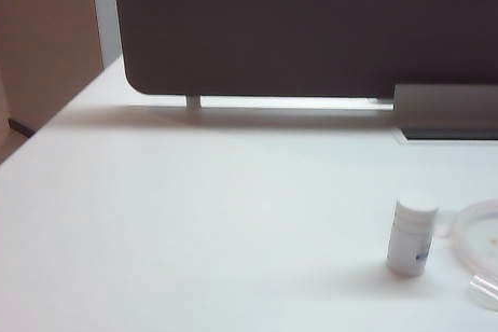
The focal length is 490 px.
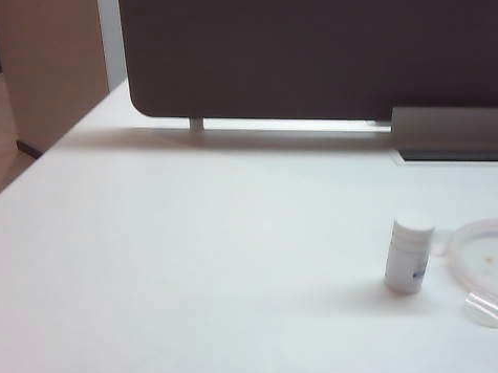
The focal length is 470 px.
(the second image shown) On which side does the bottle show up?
Right.

